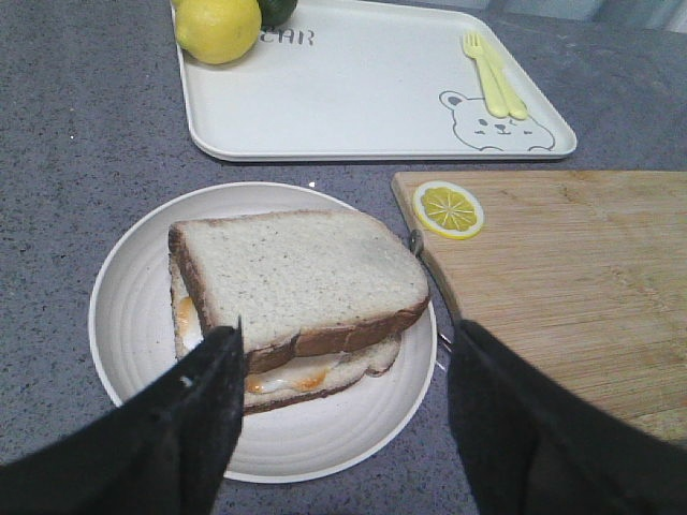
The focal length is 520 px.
Query: Give the depth of the lemon at x=218, y=27 relative to the camera. In cm, please.
Result: 44.9cm
Query: What's the length of the vector from the white rectangular tray at x=354, y=97 to the round white plate at x=129, y=322 in cm?
Result: 30.9cm
Query: For this image, determine the depth of the round white plate at x=129, y=322. In cm, please.
Result: 29.8cm
